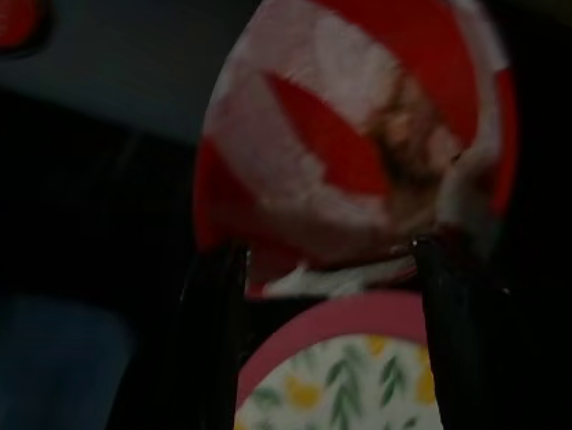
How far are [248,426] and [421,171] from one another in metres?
0.122

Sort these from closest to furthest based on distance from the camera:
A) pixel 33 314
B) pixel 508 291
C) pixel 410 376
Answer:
pixel 508 291, pixel 410 376, pixel 33 314

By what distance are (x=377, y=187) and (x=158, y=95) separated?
0.109 meters

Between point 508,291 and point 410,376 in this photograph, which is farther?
point 410,376

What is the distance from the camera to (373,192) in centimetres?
22.0

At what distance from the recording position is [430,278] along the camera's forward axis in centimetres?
9.2

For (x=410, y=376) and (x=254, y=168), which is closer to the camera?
(x=410, y=376)

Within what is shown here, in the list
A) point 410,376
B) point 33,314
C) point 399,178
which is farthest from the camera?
point 33,314

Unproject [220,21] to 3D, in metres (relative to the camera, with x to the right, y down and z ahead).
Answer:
(-0.027, -0.082, 0.232)

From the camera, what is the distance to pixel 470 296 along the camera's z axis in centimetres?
8.1

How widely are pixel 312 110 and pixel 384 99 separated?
0.031m

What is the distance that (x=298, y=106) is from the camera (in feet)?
0.759

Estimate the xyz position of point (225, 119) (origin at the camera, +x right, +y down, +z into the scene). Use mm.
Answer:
(-25, -39, 228)

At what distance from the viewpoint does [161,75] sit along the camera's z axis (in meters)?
0.243

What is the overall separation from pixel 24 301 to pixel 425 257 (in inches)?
12.17

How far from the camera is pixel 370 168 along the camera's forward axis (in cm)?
22.2

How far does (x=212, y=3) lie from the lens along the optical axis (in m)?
0.227

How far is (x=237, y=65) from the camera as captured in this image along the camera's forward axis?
22.6cm

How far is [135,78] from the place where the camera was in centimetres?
24.3

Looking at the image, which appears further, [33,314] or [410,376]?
[33,314]

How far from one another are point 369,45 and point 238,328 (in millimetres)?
150

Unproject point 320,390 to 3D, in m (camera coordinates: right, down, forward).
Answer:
(0.012, 0.061, 0.202)

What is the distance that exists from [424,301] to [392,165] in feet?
0.415
